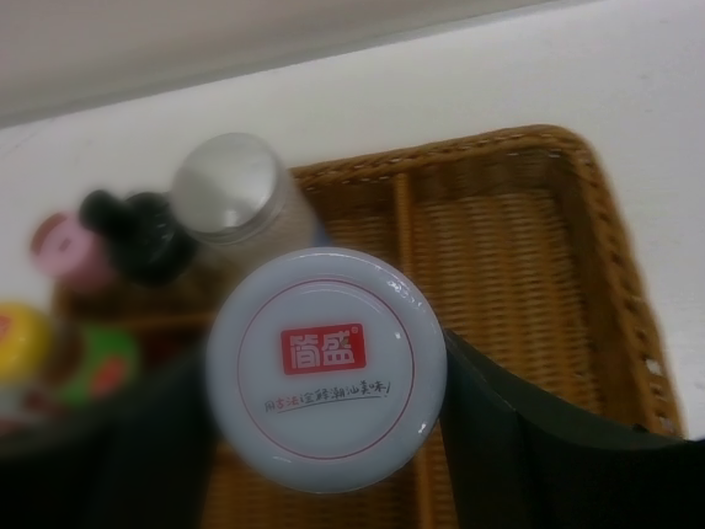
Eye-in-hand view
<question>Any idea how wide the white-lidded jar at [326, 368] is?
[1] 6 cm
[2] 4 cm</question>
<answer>[1] 6 cm</answer>
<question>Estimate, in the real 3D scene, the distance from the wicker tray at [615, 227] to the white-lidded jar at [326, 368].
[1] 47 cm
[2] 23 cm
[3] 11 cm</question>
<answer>[2] 23 cm</answer>
